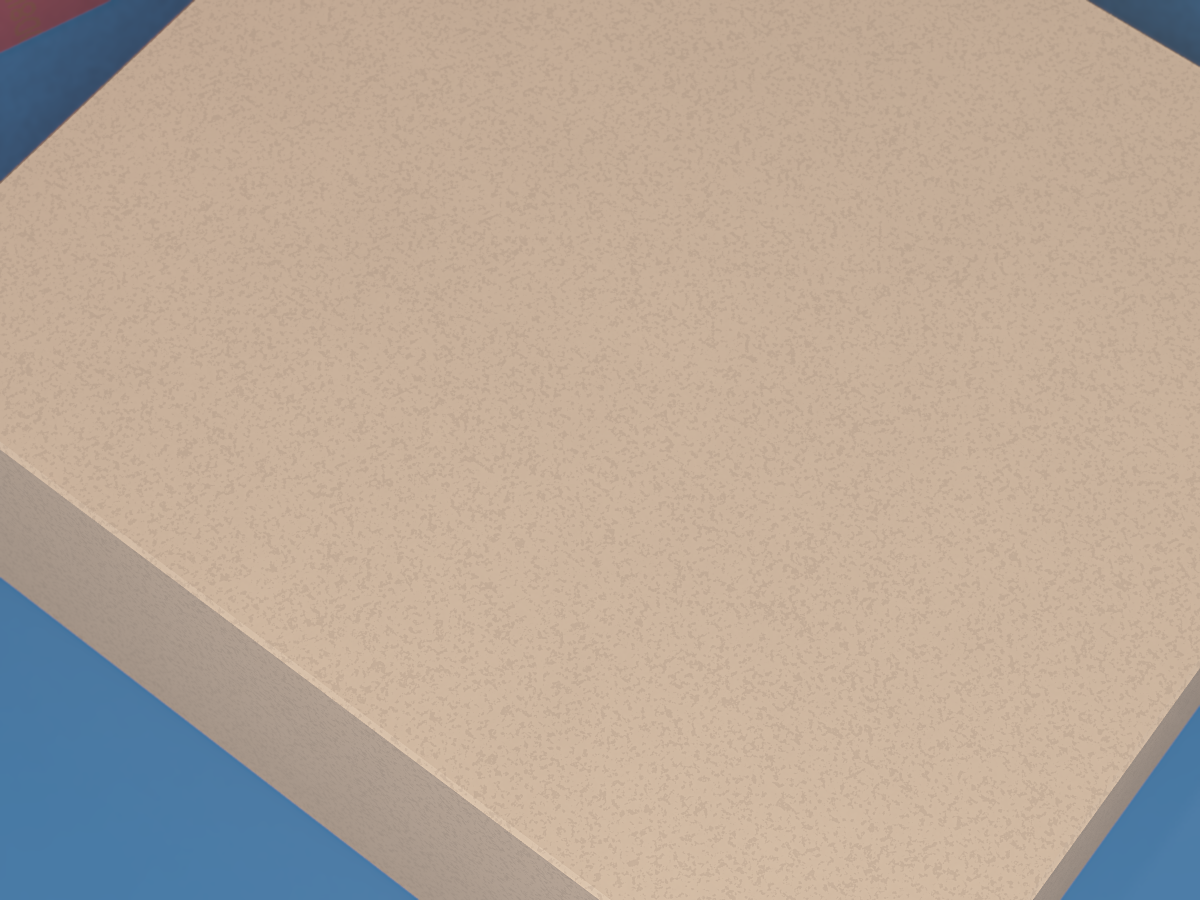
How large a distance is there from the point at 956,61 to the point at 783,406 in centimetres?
7.4

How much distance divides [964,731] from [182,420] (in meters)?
0.130

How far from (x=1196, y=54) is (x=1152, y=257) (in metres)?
0.127

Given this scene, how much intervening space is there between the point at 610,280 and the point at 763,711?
0.256ft

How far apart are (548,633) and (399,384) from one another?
0.161 feet

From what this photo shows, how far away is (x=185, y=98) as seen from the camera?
1.418 feet

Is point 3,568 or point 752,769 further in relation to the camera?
point 3,568

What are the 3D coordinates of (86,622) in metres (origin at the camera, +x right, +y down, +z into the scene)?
(-0.091, 0.030, 0.453)

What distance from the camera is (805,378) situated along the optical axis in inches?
16.07

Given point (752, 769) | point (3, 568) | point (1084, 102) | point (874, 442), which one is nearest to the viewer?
point (752, 769)

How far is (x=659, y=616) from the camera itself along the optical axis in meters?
0.389

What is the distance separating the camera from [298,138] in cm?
42.9

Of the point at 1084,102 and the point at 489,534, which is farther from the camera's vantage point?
the point at 1084,102

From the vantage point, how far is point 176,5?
534 millimetres

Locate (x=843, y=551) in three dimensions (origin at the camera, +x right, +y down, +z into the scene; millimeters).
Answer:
(37, 16, 394)

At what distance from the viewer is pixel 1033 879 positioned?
14.57 inches

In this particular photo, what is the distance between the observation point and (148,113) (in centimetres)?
43.1

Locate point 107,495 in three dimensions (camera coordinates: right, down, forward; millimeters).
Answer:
(-76, 7, 397)

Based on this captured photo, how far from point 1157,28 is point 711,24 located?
0.136 metres

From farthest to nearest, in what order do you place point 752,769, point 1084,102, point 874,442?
point 1084,102
point 874,442
point 752,769

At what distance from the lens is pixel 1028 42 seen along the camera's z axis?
43.9 centimetres

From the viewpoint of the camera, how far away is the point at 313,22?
1.443 feet

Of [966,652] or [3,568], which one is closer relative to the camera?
[966,652]
